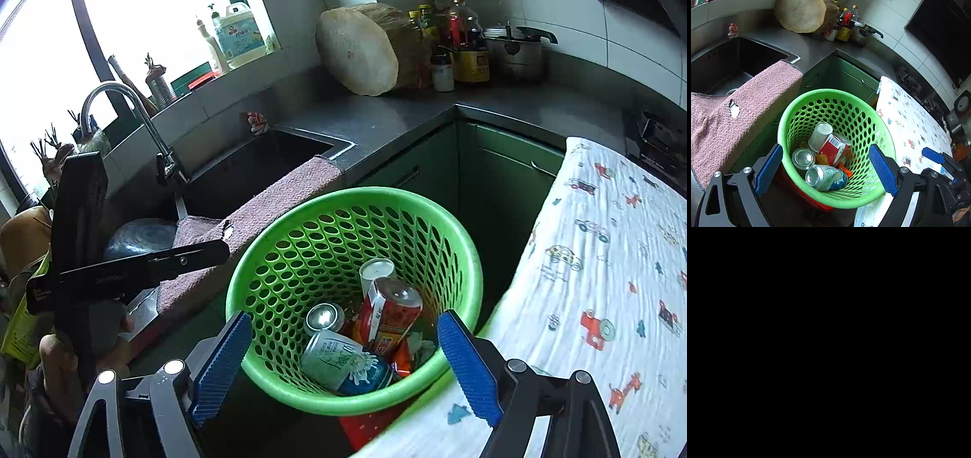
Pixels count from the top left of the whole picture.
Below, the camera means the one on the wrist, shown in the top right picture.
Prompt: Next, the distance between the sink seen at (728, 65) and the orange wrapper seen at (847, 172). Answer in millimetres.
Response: Best guess: 676 millimetres.

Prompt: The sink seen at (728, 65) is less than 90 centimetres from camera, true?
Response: Yes.

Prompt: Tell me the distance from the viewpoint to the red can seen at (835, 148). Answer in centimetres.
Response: It's about 31.2 centimetres away.

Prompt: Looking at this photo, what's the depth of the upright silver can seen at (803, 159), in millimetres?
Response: Its depth is about 292 millimetres.

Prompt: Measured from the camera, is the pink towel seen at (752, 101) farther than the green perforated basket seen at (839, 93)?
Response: No.

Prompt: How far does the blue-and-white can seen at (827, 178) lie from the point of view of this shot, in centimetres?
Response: About 25.1 centimetres from the camera.

